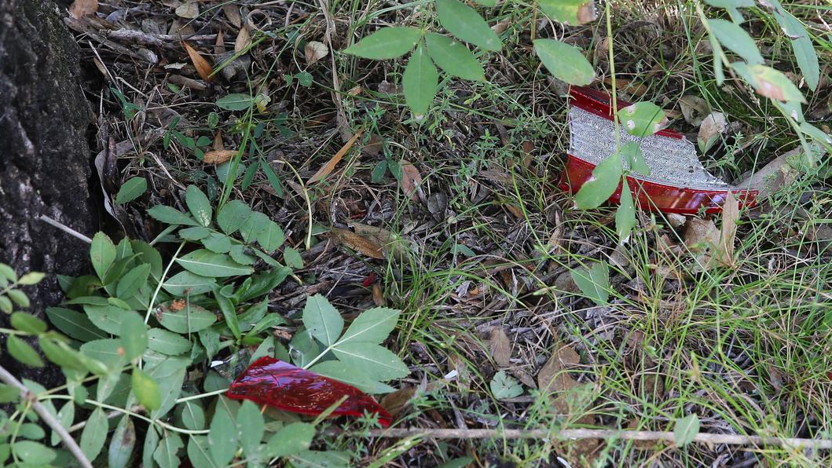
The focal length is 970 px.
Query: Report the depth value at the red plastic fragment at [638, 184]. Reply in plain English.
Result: 69.6 centimeters from the camera.
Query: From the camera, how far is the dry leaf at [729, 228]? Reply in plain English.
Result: Maybe 70.3 centimeters.
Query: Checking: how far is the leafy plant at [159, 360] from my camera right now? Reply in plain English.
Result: Its depth is about 60.4 centimeters.
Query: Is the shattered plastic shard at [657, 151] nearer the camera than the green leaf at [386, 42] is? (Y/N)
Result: N.
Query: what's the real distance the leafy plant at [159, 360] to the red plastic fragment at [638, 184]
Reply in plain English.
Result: I'd say 35.3 centimeters.
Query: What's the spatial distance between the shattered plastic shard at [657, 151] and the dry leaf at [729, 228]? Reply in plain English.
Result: Just about 8.9 centimeters.
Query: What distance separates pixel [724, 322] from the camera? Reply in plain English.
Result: Pixel [724, 322] sits about 66.6 centimeters away.
